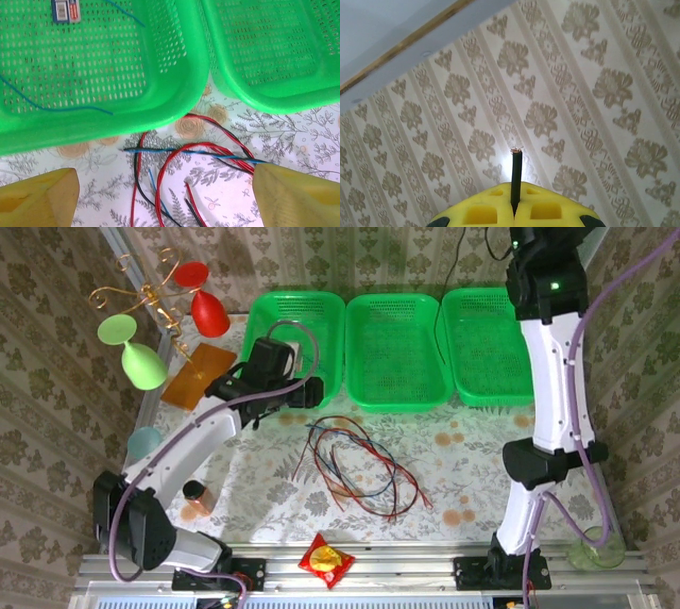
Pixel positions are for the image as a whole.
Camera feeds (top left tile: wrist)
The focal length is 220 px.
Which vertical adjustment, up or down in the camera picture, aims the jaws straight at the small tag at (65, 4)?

up

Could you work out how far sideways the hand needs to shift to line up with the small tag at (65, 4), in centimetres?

13.1 cm left

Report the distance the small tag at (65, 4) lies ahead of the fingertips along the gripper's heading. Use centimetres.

24.7 cm

